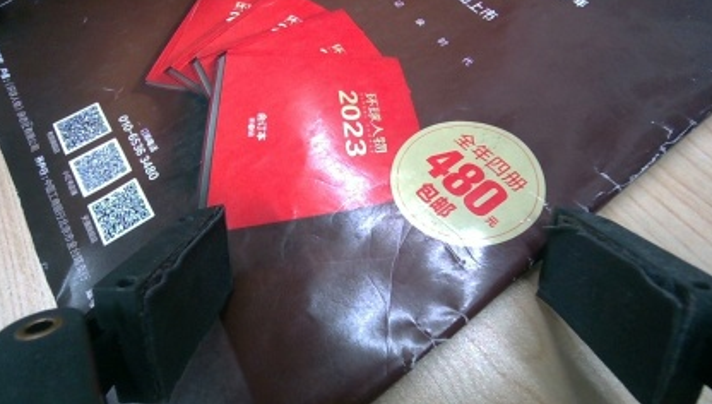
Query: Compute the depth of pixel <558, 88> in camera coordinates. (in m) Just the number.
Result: 0.122
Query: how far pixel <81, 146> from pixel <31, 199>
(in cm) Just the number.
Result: 2.3
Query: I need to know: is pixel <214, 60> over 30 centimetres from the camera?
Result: No
